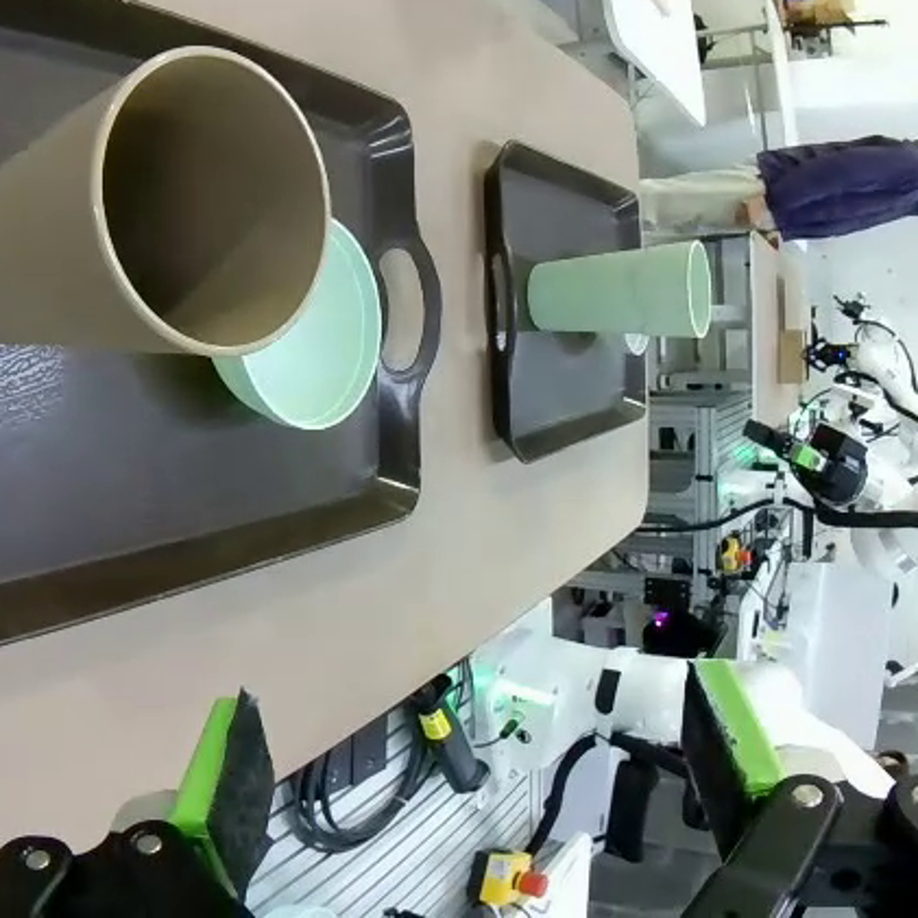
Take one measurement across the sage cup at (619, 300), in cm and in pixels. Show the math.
Actual size ≈ 7.3 cm
Endpoints: (614, 253), (624, 334)
Apparent size = sqrt((624 - 614)^2 + (334 - 253)^2) = 82 px
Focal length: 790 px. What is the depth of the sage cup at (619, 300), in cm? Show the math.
Depth = focal length * actual size / apparent size = 790 * 7.3 / 82 = 70.3 cm
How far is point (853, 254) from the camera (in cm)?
434.1
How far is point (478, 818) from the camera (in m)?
0.991
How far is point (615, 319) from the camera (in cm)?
69.0
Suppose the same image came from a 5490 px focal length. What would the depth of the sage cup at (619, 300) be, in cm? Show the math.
Depth = focal length * actual size / apparent size = 5490 * 7.3 / 82 = 488.7 cm
